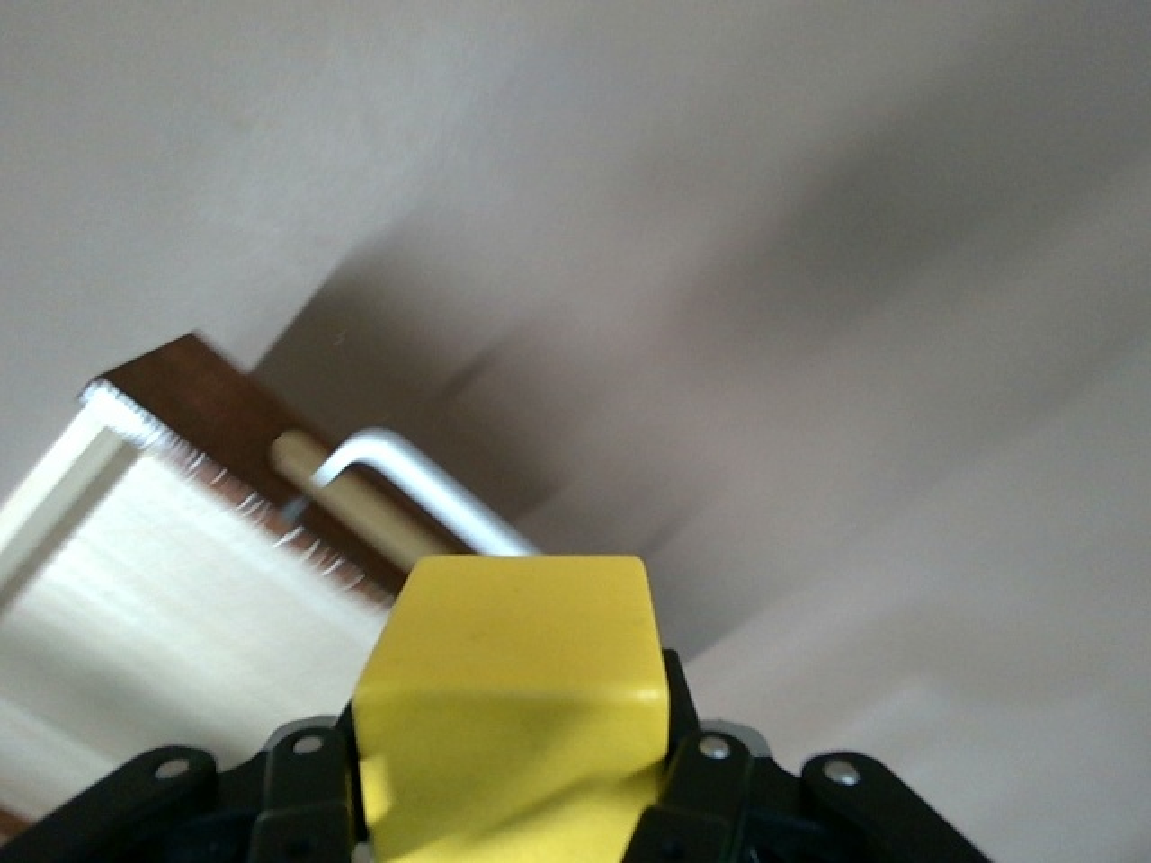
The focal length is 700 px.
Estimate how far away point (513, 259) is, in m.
0.390
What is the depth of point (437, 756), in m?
0.116
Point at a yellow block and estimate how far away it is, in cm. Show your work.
Location: (509, 705)
Edge pixels: (353, 709), (668, 709)
Span in pixels = 668 - 353 = 315 px
Actual span ≈ 5.2 cm
Depth = focal length · actual span / span in pixels = 700 · 5.2 / 315 = 11.6 cm
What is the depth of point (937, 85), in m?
0.350
